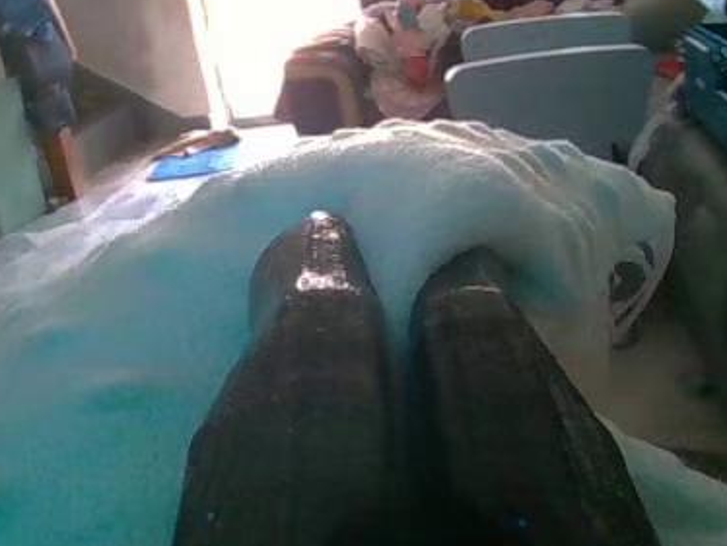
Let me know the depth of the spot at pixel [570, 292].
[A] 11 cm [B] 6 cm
[A] 11 cm
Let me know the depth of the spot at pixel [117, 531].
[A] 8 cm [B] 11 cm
[A] 8 cm
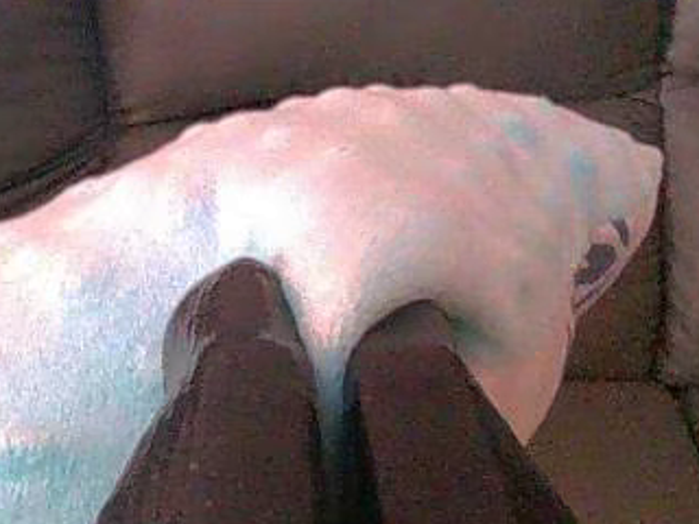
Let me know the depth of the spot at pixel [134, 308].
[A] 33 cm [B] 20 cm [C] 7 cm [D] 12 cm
[D] 12 cm
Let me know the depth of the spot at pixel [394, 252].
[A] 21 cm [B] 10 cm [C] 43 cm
[B] 10 cm
